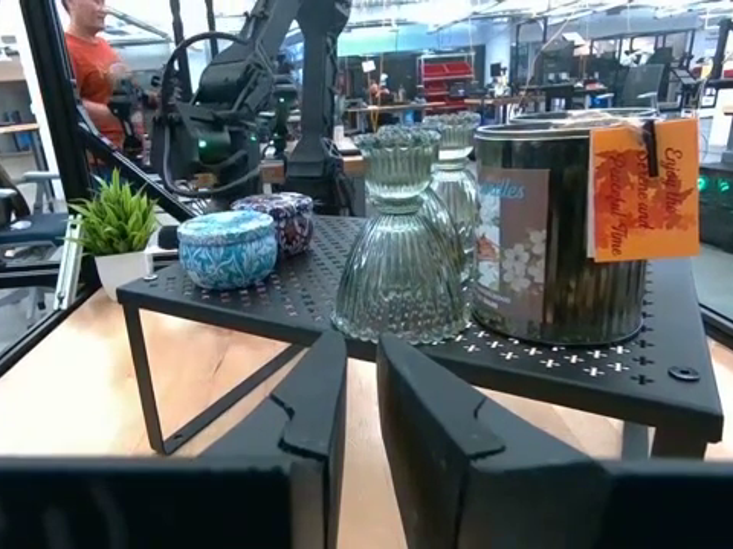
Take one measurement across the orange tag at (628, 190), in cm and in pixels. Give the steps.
Actual span: about 3.7 cm
Edges: (590, 190), (695, 190)
Apparent span = 695 - 590 = 105 px
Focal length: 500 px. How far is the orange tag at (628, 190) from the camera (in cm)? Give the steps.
Distance = focal length * actual span / apparent span = 500 * 3.7 / 105 = 17.6 cm
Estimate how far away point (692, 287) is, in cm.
27.1
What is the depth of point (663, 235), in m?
0.182
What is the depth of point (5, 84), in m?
3.669
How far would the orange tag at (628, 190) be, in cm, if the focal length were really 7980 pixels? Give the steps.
Distance = focal length * actual span / apparent span = 7980 * 3.7 / 105 = 281.2 cm
